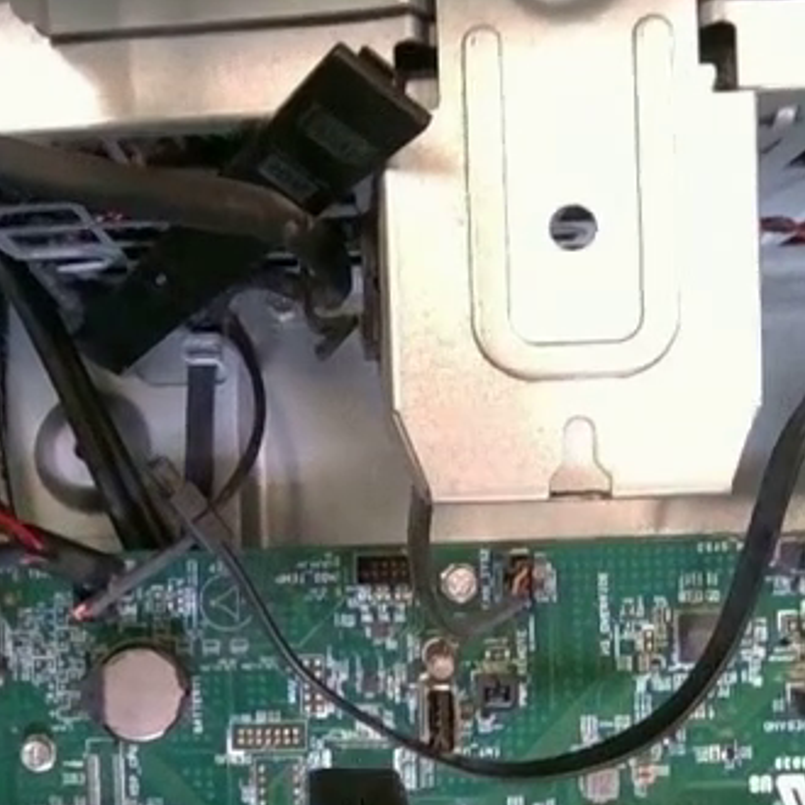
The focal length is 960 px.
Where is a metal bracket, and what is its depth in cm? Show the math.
Location: (572, 242)
Edges: (383, 222), (751, 215)
Size in the image = sqrt((751 - 383)**2 + (222 - 215)**2) = 368 px
True size ~ 4.8 cm
Distance from the camera = focal length * true size / size in the image = 960 * 4.8 / 368 = 12.5 cm
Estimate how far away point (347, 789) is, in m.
0.141
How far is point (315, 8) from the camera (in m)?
0.129
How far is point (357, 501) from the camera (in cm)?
22.2
